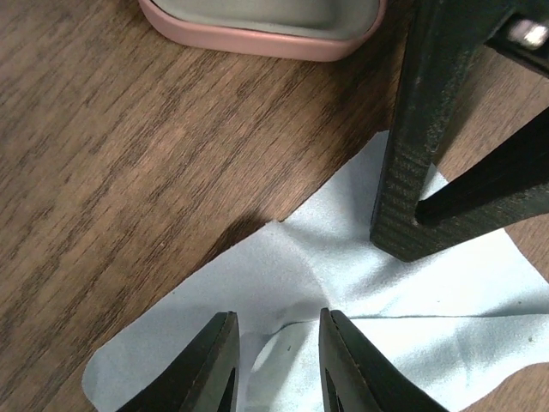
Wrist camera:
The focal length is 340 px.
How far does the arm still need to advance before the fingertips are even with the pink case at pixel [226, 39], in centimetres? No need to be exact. Roughly 3 centimetres ahead of the tips.
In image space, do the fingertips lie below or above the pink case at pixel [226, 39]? The fingertips appear below the pink case at pixel [226, 39] in the image.
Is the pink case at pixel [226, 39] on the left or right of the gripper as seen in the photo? I'd say left.
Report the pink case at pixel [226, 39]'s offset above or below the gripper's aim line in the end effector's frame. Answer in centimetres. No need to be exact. Move the gripper 8 centimetres up.
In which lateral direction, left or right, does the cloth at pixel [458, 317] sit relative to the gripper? From what I can see, right.
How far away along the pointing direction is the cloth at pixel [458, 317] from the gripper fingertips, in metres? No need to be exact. Estimated 0.02 metres.
